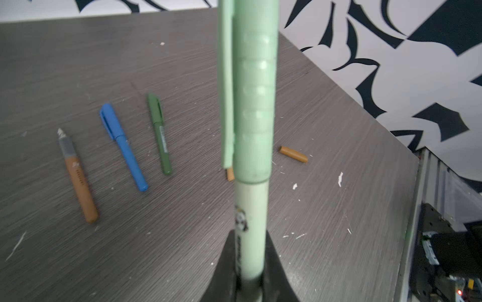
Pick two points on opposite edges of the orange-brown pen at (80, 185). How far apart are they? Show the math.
Physical size ≈ 12.4 cm
Opposite edges: (60, 128), (93, 222)
Size in pixels = √((93 − 60)² + (222 − 128)²) = 100 px
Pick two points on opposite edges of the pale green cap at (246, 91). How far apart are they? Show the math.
Physical size ≈ 1.6 cm
Opposite edges: (218, 91), (275, 91)
Size in pixels = 275 − 218 = 57 px
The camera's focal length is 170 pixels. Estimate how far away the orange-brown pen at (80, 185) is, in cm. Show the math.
Distance from the camera = focal length × physical size ÷ size in pixels = 170 × 12.4 ÷ 100 = 21.1 cm
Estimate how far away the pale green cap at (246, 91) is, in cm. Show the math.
Distance from the camera = focal length × physical size ÷ size in pixels = 170 × 1.6 ÷ 57 = 4.8 cm
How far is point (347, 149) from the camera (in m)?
0.39
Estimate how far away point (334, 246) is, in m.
0.27
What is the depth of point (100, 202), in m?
0.20
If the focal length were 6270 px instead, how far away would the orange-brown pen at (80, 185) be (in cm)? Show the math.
Distance from the camera = focal length × physical size ÷ size in pixels = 6270 × 12.4 ÷ 100 = 777.5 cm
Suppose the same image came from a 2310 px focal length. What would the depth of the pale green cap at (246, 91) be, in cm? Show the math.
Distance from the camera = focal length × physical size ÷ size in pixels = 2310 × 1.6 ÷ 57 = 64.8 cm
